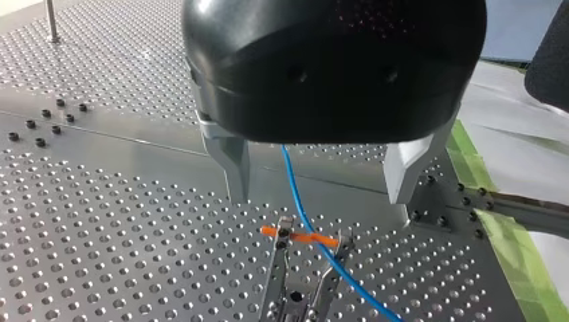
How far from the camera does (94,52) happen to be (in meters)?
0.672

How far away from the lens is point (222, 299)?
33.0cm

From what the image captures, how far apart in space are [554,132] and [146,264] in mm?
765

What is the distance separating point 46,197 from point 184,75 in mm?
337

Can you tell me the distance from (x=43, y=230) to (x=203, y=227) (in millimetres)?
136

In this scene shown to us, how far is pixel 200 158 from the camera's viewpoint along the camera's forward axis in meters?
0.484

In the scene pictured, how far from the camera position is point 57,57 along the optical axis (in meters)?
0.638

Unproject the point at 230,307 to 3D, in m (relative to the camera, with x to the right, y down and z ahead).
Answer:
(-0.047, 0.107, 0.325)

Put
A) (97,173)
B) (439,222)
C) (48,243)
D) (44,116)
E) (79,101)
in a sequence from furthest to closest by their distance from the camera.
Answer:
1. (79,101)
2. (44,116)
3. (439,222)
4. (97,173)
5. (48,243)

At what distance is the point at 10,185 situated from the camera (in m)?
0.392

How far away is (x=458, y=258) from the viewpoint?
42.3 cm

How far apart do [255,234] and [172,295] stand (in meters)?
0.102

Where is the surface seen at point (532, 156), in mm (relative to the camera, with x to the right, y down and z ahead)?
(385, -28, 649)

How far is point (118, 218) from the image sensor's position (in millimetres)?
384

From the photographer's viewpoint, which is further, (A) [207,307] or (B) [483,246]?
(B) [483,246]

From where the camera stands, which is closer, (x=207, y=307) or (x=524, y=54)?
(x=207, y=307)

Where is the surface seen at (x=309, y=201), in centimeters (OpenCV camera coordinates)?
(2.2, 3.1, 45.4)

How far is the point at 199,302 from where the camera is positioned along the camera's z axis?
1.066 ft

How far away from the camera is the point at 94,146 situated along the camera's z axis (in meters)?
0.465

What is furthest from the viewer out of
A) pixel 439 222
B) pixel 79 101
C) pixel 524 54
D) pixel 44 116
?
pixel 524 54

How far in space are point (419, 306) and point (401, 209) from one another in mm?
135

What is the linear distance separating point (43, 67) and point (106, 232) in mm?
370

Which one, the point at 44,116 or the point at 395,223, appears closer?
the point at 395,223
